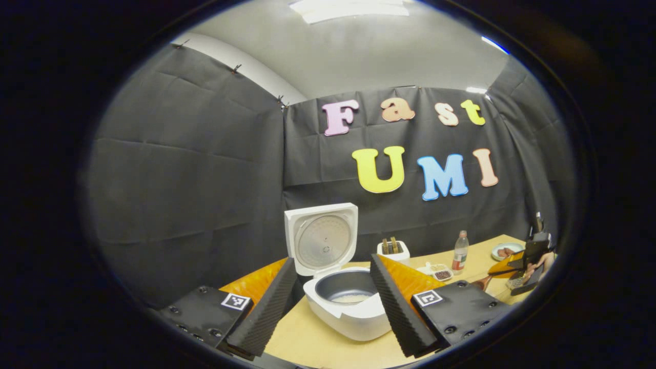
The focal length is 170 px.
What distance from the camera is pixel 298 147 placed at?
1221 millimetres

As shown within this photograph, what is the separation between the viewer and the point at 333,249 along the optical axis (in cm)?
52.3

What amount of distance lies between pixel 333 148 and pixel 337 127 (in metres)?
0.197

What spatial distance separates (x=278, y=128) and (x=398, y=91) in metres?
1.057

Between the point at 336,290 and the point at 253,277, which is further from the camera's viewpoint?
the point at 336,290

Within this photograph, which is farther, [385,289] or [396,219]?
[396,219]

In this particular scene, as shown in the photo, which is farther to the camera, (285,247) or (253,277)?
(285,247)

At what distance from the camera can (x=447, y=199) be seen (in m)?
0.829

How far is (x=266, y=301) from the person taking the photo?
0.069 meters

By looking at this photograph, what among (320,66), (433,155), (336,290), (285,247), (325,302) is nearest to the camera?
(325,302)

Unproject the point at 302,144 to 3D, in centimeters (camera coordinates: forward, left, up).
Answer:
(121.1, 20.4, 36.4)

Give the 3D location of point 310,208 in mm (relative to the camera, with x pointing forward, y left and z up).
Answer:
(477, 54, -74)

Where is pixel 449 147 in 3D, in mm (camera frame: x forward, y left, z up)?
(855, -807, 298)

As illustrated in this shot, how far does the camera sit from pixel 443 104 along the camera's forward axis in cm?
86.9

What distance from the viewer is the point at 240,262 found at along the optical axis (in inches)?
28.04

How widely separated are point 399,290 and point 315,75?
3040 mm

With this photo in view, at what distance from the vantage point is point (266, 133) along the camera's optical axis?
3.615 feet

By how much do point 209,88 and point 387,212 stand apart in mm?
1362

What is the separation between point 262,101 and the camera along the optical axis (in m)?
1.057

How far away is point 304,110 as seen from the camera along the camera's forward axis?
1.262 metres

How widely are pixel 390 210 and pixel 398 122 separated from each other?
0.684 metres

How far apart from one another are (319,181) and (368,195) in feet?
1.148

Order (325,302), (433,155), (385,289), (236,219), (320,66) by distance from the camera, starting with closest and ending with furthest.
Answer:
(385,289), (325,302), (236,219), (433,155), (320,66)
